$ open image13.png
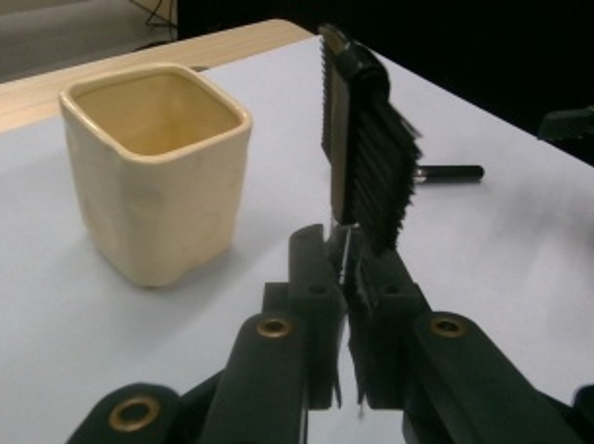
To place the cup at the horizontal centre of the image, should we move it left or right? right
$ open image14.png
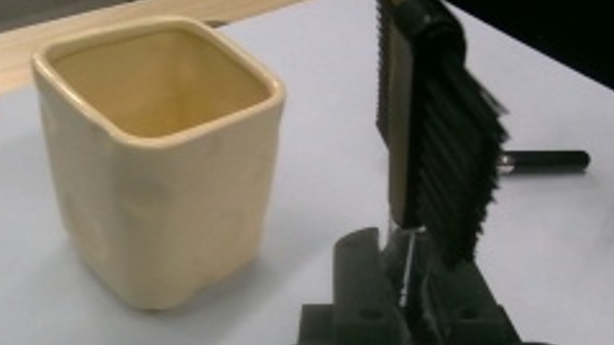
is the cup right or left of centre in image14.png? left
